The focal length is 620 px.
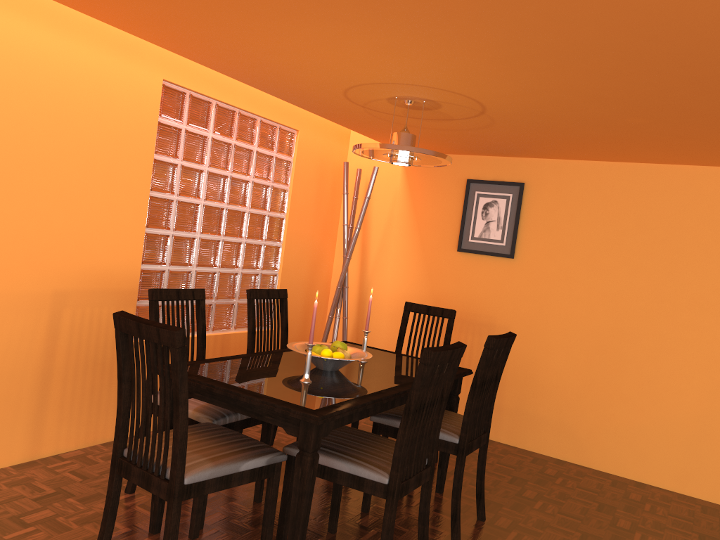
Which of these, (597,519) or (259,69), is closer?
(259,69)

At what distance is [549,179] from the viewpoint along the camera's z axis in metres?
3.65

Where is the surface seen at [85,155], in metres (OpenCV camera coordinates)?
(-1.15, -0.48, 2.62)

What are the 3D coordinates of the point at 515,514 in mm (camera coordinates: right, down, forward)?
(677, 1062, 2710)

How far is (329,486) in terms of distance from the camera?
8.98ft

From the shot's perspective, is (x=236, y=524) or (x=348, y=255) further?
(x=348, y=255)

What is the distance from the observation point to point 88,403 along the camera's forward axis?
9.19 ft

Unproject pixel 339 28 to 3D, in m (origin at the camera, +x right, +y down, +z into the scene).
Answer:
(-0.06, -0.73, 1.89)

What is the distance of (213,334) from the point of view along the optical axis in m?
3.45

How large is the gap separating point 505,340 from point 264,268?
180 cm

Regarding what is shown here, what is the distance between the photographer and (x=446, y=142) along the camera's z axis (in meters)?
3.57

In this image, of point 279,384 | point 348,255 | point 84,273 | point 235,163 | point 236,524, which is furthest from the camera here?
point 348,255

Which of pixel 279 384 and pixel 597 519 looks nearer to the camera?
pixel 279 384

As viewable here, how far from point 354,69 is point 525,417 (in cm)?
234

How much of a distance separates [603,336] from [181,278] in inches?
91.1

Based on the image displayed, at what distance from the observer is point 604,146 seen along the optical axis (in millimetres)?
3103

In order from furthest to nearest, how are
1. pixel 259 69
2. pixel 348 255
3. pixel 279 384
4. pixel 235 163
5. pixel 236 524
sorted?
pixel 348 255
pixel 235 163
pixel 259 69
pixel 236 524
pixel 279 384

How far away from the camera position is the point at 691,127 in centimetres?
251

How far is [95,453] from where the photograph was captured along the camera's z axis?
9.06 ft

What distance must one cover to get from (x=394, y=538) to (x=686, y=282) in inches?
81.7

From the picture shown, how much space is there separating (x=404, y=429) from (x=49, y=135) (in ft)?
5.92

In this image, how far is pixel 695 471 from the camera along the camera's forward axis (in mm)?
3236

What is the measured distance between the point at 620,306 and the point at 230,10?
2.61 meters
